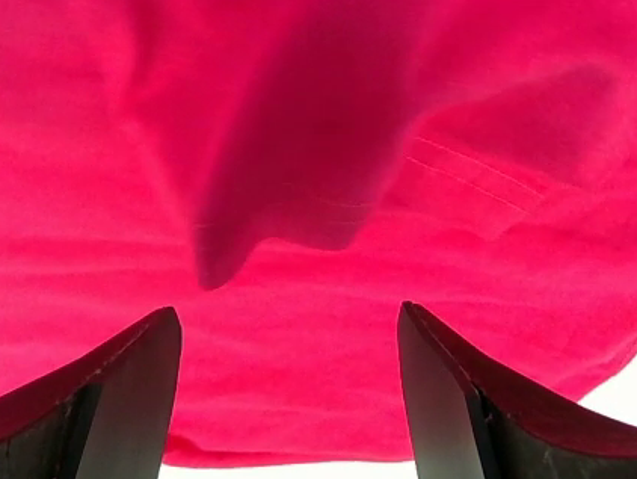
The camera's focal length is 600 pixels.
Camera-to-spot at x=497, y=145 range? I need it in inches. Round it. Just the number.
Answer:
6
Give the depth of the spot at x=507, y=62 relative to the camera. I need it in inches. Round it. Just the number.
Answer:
5
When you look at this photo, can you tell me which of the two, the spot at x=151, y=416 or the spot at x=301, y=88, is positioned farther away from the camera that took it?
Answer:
spot at x=301, y=88
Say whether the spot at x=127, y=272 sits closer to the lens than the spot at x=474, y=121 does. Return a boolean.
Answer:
False
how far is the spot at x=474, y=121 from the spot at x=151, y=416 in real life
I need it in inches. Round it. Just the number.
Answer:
4
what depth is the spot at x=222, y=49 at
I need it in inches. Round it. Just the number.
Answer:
6
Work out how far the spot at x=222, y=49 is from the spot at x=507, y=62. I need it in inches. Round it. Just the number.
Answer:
3
